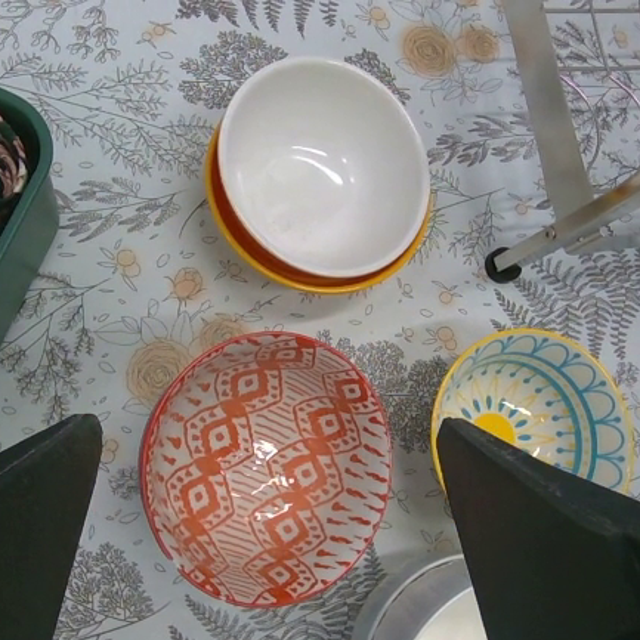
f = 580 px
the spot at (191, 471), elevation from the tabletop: 5 cm
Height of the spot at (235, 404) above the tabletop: 5 cm
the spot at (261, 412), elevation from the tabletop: 5 cm
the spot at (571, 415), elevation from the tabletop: 3 cm
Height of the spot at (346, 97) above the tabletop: 6 cm
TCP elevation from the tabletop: 19 cm
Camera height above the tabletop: 34 cm
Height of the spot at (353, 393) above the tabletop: 7 cm
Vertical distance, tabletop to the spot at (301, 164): 3 cm
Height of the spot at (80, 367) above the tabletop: 0 cm
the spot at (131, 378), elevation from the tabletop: 0 cm
